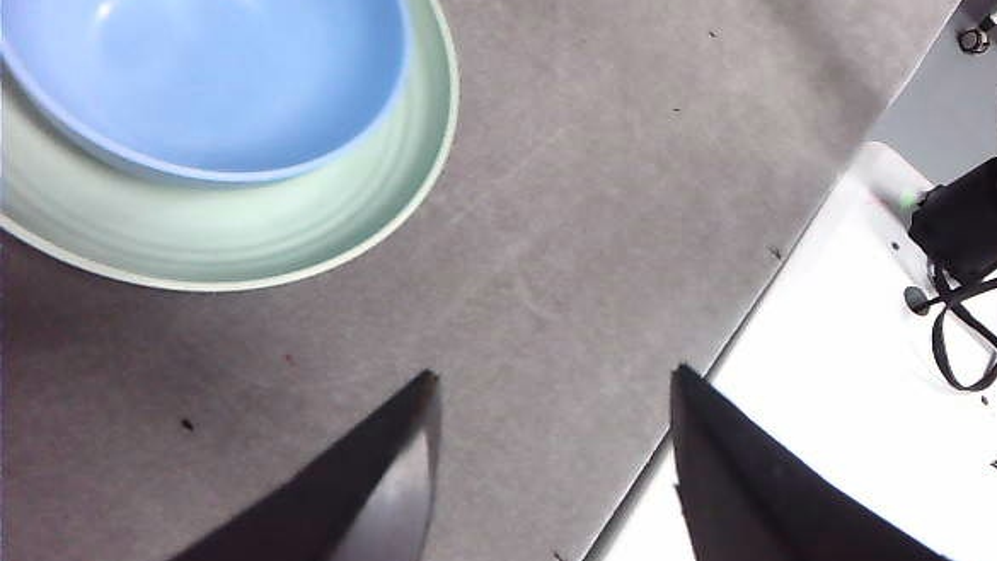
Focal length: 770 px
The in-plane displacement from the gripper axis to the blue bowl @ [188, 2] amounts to 16 centimeters left and 4 centimeters up.
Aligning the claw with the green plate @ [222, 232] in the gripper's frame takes 13 centimeters left and 5 centimeters down.
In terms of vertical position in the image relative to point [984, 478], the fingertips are further up.
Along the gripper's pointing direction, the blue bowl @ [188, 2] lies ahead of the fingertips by 23 centimeters.
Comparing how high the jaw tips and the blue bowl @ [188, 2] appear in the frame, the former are lower.
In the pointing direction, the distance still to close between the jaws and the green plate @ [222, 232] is 18 centimeters.
